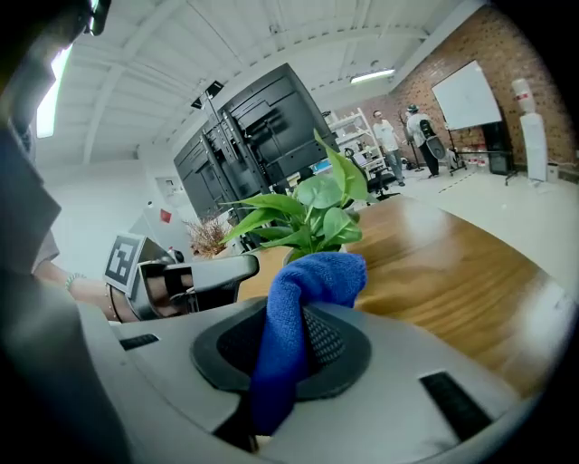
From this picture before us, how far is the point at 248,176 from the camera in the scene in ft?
2.521

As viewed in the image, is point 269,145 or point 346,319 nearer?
point 346,319

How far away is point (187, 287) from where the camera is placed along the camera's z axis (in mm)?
127

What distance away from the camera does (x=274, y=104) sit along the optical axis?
0.614m

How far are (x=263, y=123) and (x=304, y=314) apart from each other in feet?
2.999

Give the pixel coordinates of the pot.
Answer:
(295, 256)

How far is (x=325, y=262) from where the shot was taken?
0.108m

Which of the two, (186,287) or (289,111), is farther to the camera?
(289,111)

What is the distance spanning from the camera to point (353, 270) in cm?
11.0

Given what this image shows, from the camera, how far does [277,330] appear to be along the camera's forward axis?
8.0 centimetres

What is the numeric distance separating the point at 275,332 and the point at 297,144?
814mm

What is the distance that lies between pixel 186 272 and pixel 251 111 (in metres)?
0.845

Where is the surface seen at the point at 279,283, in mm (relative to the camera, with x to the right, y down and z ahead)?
(-7, 39, 98)

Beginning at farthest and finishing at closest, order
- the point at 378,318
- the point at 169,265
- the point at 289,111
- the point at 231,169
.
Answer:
the point at 231,169
the point at 289,111
the point at 169,265
the point at 378,318

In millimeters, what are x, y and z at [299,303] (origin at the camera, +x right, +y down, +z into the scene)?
(9, 53, 94)

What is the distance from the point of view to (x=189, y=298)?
0.440 feet

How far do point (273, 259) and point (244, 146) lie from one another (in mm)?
610

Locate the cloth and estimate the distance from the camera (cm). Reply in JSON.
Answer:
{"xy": [304, 291], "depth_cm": 9.9}

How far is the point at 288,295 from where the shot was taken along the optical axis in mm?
93
